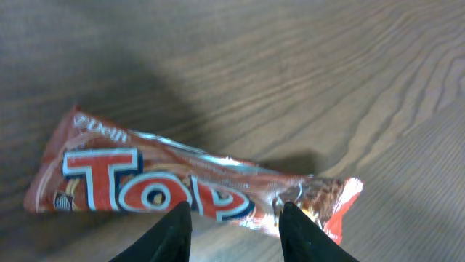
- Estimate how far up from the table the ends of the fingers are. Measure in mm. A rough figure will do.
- 48 millimetres
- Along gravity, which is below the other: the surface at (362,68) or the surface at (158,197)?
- the surface at (362,68)
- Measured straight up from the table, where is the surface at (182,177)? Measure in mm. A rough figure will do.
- 23 millimetres
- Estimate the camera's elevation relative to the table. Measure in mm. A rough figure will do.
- 141 millimetres
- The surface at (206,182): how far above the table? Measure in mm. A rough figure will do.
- 22 millimetres
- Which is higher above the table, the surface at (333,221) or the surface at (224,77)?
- the surface at (333,221)
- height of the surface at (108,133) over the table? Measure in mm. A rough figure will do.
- 19 millimetres
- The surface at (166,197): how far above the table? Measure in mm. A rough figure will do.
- 24 millimetres
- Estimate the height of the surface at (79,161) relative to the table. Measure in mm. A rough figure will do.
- 18 millimetres
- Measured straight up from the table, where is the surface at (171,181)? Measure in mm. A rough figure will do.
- 24 millimetres
